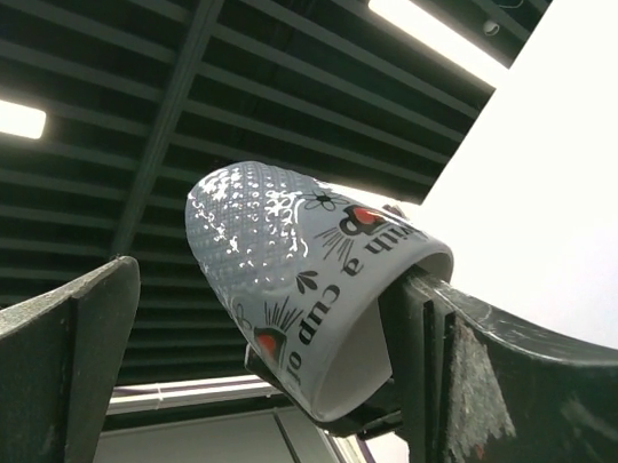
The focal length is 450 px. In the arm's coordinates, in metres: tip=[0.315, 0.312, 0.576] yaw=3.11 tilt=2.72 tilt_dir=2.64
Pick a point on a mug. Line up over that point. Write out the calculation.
Mug: pixel (296, 257)
Going straight down, the gripper lands at: (293, 329)
Error right in the picture ≈ 0.006 m
Error up in the picture ≈ -0.015 m, after correcting for the viewing angle (in raw pixels, the point is above the landing spot)
Picture right, in the arm's axes = (cos(yaw), sin(yaw)) = (cos(3.11), sin(3.11)) = (-1.000, 0.032)
Picture up, in the arm's axes = (-sin(yaw), cos(yaw)) = (-0.032, -1.000)
Move = error right × picture right + error up × picture up = 0.006 × (-1.000, 0.032) + (-0.015) × (-0.032, -1.000) = (-0.006, 0.015) m
Target = tip + move = (0.315, 0.312) + (-0.006, 0.015) = (0.309, 0.327) m
Length of the move = √((-0.006)² + 0.015²) = 0.016 m
Already lined up (within 0.02 m)? 0.016 < 0.02, so yes
